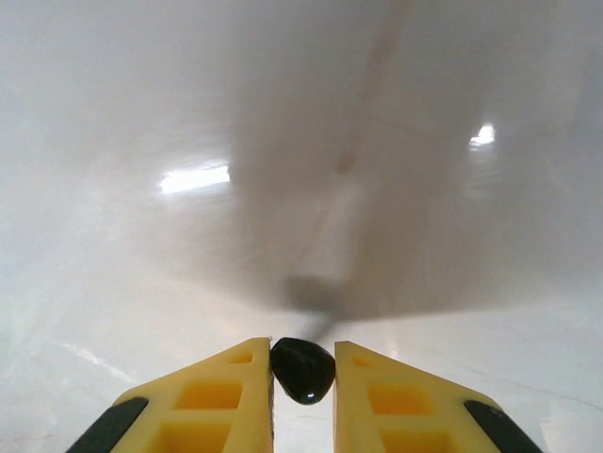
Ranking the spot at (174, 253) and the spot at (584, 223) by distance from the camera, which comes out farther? The spot at (174, 253)
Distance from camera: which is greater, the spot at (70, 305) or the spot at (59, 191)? The spot at (70, 305)
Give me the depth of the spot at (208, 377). 7.1 centimetres
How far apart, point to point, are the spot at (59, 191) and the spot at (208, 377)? 5.3 centimetres
